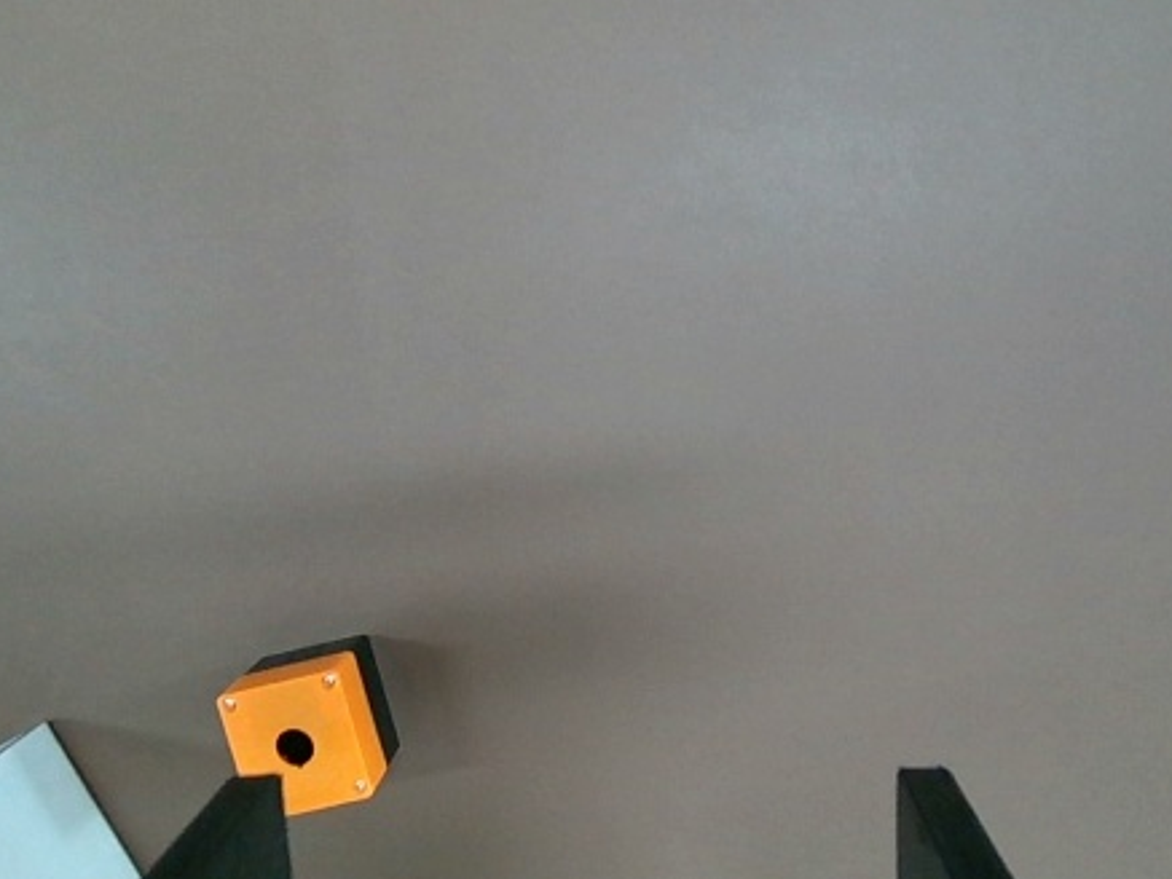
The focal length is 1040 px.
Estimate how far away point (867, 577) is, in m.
0.63
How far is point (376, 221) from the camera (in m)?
0.61
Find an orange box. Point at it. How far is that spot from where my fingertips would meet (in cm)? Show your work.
Where the fingertips would meet: at (592, 786), depth ≈ 16.4 cm
Orange box: at (307, 719), depth ≈ 58.2 cm
Ahead = object depth - fingertip depth = 58.2 - 16.4 = 41.8 cm
Right of the fingertips ≈ -18.8 cm
Down from the fingertips ≈ 11.5 cm
Distance = √(ahead² + right² + down²) = √(41.8² + (-18.8)² + 11.5²) = 47.3 cm
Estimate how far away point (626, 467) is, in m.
0.63
